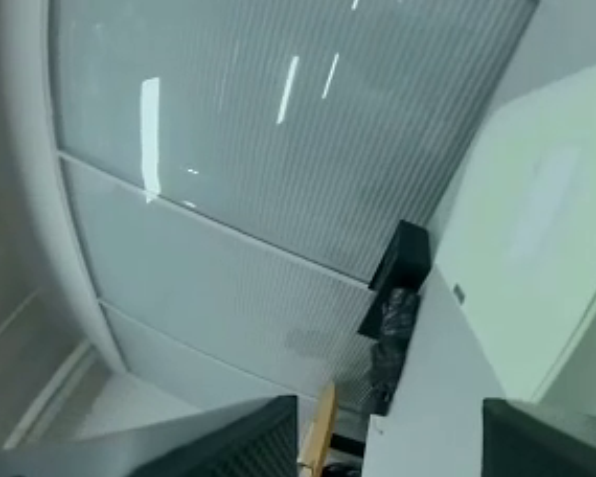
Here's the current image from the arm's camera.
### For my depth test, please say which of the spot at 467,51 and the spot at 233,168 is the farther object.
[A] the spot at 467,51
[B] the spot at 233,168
[B] the spot at 233,168

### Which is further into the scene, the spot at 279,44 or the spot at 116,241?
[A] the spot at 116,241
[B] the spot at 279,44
[A] the spot at 116,241

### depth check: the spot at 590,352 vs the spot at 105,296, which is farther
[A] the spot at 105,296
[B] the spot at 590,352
[A] the spot at 105,296

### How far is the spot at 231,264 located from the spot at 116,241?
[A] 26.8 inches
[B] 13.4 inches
[A] 26.8 inches

